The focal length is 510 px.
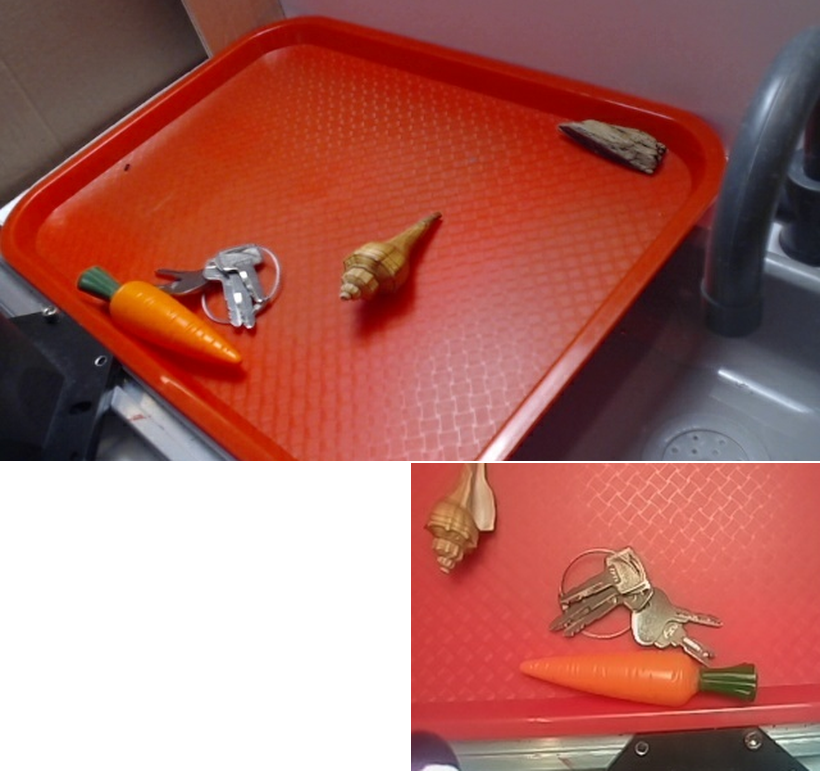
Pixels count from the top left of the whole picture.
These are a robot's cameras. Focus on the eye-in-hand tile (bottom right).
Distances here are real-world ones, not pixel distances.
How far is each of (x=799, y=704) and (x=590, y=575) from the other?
134 millimetres

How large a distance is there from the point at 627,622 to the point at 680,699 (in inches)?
1.99

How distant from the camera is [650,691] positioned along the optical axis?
0.270m

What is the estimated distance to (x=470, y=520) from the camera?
270 millimetres

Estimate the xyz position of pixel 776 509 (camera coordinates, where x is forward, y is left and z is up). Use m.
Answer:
(0.283, -0.092, 0.061)

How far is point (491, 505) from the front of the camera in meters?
0.285

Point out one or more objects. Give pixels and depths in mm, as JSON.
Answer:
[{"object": "seashell", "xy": [462, 505], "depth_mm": 272}]

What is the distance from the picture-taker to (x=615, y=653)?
0.280 metres

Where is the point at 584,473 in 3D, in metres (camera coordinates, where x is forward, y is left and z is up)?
(0.290, 0.018, 0.083)

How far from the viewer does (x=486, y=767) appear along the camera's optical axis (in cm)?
29.2

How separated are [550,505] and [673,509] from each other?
71 mm

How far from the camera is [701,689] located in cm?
27.2

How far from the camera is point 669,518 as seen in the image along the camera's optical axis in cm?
28.7

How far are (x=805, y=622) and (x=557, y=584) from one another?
0.142 meters

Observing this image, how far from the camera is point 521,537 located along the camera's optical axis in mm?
291
